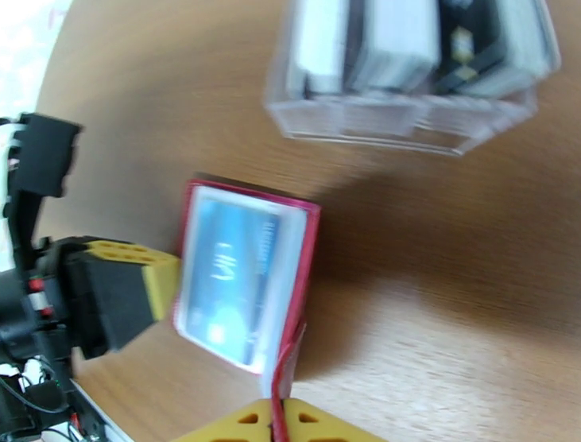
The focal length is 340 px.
Between the surface at (333, 425) and the surface at (480, 96), the greater distance from the camera belongs to the surface at (480, 96).
The distance separating the surface at (139, 172) and the surface at (480, 96) is roughly 237mm.
Measured in 3D, the distance from the surface at (364, 157) to the surface at (447, 185) is 43mm.
Along the camera's viewing axis, the surface at (139, 172) is 244mm out.
The surface at (333, 425) and the surface at (493, 196) sit about 119mm from each other.
The surface at (364, 157) lies at roughly 161mm from the camera.
The range from the camera to the surface at (13, 211) is 130mm.
The surface at (447, 185) lies at roughly 142mm from the camera.
